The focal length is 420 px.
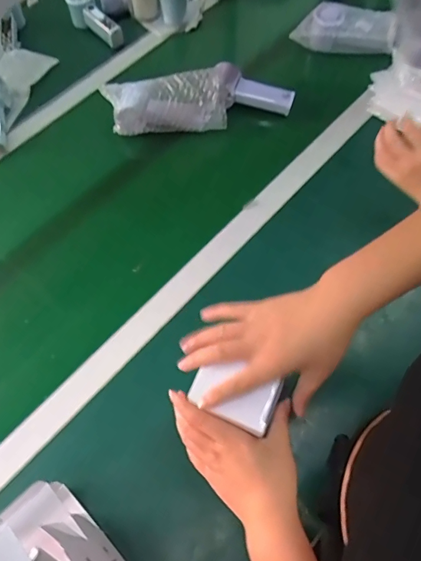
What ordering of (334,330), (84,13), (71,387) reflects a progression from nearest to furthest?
(334,330)
(71,387)
(84,13)

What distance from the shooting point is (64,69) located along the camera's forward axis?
0.844 m

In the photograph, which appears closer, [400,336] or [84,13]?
[400,336]

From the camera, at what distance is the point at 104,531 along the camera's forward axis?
46.2 centimetres

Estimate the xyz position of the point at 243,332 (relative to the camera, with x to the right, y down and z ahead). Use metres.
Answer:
(0.029, 0.046, 0.377)

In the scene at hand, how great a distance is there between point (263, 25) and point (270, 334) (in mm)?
1347

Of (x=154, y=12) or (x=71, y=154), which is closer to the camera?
(x=71, y=154)

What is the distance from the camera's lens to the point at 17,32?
904 millimetres

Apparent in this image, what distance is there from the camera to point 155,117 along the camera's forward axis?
0.729m

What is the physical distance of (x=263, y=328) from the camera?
0.369 metres

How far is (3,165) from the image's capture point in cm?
75.4

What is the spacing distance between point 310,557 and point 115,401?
1.019 feet

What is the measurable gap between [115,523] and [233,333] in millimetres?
277

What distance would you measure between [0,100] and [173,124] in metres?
0.334

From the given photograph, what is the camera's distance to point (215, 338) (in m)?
0.379

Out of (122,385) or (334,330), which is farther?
(122,385)

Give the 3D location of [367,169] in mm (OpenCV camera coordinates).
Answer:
(264, -188, 732)

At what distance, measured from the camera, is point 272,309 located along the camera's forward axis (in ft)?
1.223

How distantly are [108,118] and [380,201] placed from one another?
0.505 m

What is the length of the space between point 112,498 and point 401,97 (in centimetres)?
75.5

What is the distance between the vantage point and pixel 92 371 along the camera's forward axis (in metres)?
0.553

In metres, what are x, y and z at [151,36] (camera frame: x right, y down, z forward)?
(-0.125, -0.510, 0.882)

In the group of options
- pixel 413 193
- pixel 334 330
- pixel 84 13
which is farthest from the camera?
pixel 84 13
